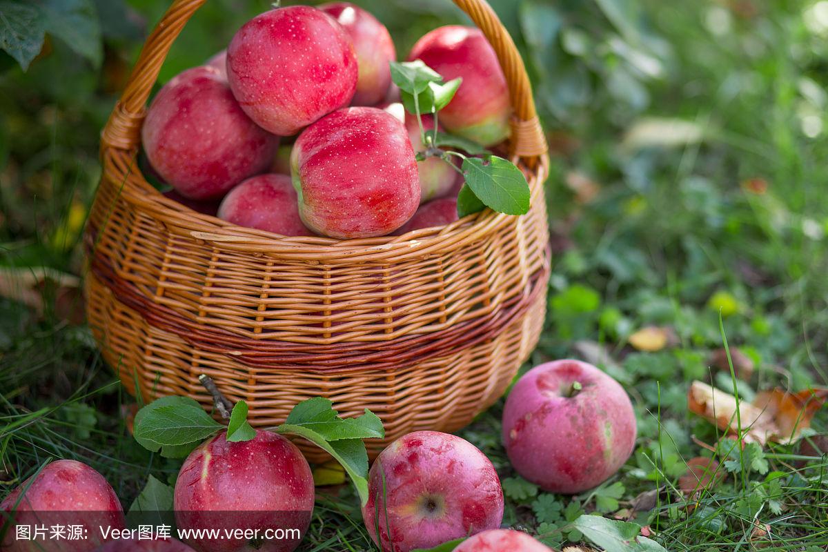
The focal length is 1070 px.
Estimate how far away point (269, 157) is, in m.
0.676
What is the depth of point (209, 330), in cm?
60.5
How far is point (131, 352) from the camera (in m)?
0.652
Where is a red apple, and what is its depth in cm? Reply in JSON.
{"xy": [567, 426], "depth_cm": 61.9}
